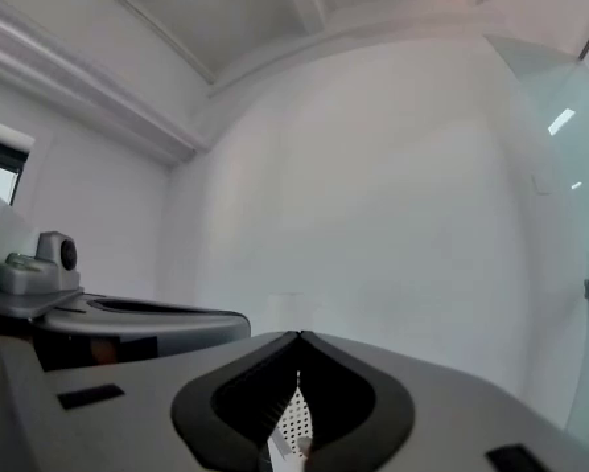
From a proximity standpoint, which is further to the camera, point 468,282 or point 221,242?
point 221,242

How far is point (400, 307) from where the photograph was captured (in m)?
0.69

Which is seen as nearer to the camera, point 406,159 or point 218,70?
point 406,159

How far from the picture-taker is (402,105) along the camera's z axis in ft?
2.65

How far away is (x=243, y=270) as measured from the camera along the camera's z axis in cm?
103.1

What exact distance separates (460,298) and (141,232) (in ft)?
6.47

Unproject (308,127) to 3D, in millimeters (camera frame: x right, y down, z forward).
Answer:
(72, -594, 1013)

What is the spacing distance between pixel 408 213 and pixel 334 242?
1.088 ft

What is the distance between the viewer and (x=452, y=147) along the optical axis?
0.68 m

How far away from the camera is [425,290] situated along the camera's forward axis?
66.0cm

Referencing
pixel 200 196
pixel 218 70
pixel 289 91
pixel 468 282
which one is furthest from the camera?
pixel 218 70

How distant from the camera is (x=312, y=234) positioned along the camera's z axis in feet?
2.95

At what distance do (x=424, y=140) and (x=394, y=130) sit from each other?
0.15 metres

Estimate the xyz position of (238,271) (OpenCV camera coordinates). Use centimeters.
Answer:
(-30.1, 19.1, 104.6)

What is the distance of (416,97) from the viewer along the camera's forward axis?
0.78m

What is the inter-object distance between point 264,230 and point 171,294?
35.38 inches

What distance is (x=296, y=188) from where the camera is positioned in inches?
38.46

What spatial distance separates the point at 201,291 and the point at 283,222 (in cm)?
67.8

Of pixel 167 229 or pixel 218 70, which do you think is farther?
pixel 218 70

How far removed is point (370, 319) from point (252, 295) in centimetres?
57.2

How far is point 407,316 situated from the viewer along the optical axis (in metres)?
0.67

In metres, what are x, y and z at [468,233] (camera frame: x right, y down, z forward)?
(0.670, -0.010, 0.620)

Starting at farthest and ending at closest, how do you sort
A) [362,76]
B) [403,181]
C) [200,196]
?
1. [200,196]
2. [362,76]
3. [403,181]
